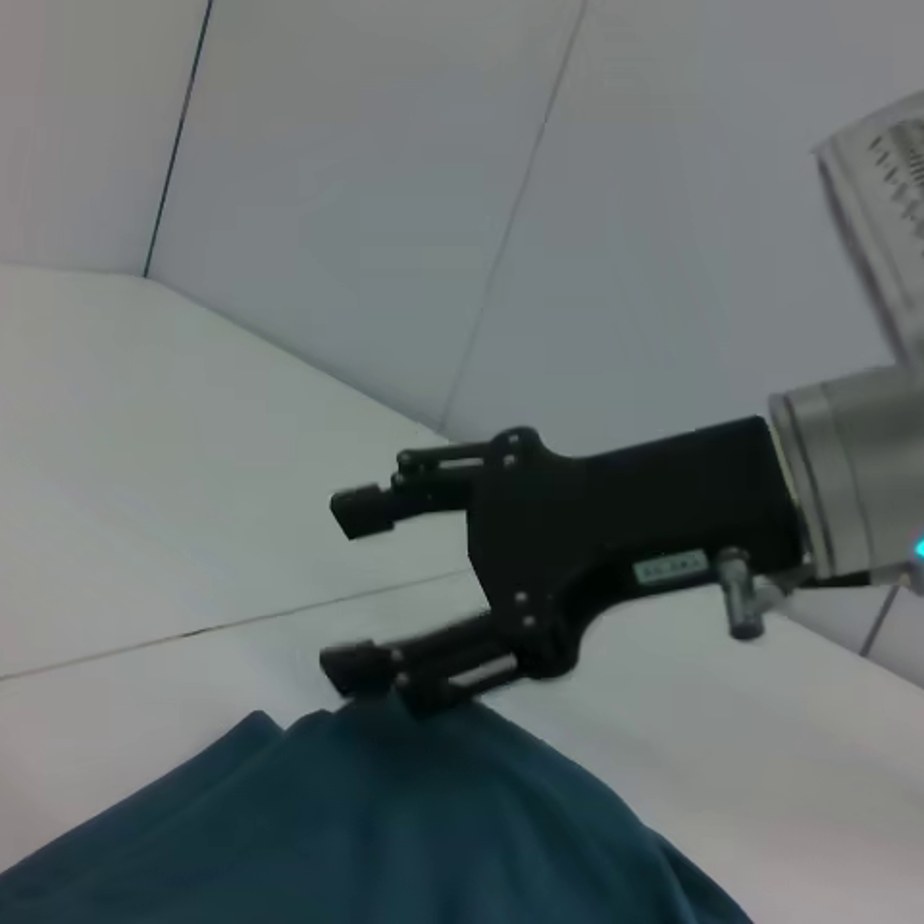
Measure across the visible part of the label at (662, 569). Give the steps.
Physical span ≈ 2.4 cm
Edge pixels: (635, 575), (706, 561)
Apparent span = sqrt((706 - 635)^2 + (575 - 561)^2) = 72 px
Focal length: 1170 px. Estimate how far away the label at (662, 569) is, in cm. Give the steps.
Distance = focal length * physical span / apparent span = 1170 * 2.4 / 72 = 39.0 cm
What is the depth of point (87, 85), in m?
1.101
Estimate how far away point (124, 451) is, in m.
0.756
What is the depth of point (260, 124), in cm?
114.8
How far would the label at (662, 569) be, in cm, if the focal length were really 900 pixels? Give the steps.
Distance = focal length * physical span / apparent span = 900 * 2.4 / 72 = 30.0 cm
